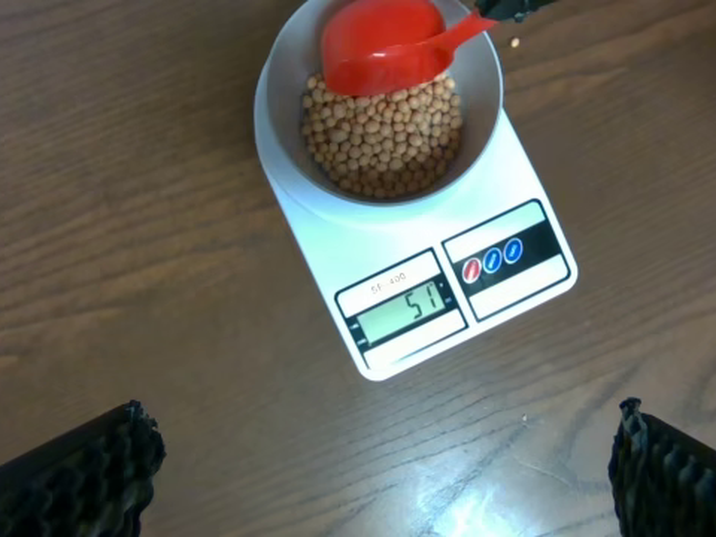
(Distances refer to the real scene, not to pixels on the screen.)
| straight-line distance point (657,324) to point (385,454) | 19.7 cm |
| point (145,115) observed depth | 33.3 cm |
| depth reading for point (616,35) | 32.0 cm |
